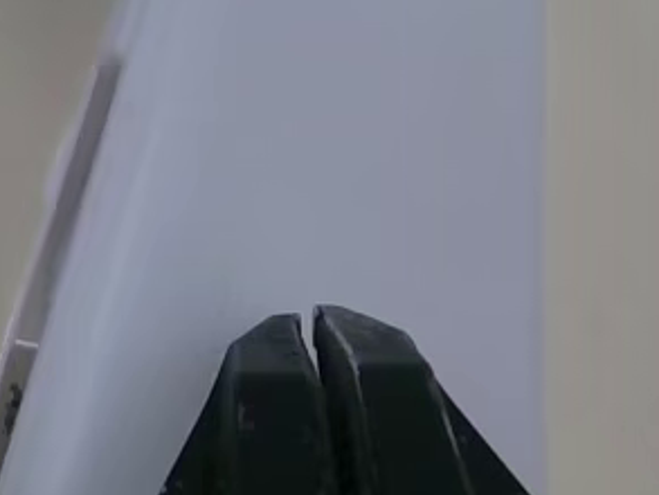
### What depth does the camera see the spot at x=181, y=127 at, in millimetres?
106 millimetres

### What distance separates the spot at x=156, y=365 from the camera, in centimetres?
9.3 centimetres

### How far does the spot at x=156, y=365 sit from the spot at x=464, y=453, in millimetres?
37 millimetres

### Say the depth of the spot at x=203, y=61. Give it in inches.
4.3 inches

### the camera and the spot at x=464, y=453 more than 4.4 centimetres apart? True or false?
True

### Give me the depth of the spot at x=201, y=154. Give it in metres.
0.105 metres

